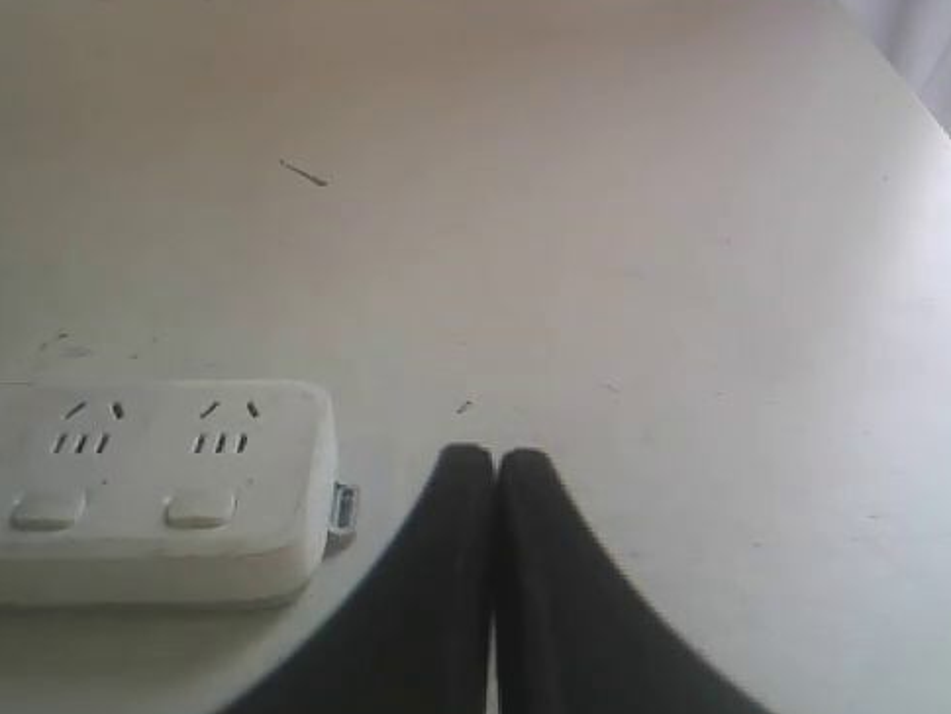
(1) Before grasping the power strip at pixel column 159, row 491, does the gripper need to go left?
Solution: Yes
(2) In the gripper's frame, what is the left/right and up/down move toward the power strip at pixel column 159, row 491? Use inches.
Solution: 3.3 inches to the left, 2.8 inches down
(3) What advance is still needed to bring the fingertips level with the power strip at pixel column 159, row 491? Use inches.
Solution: 4.4 inches
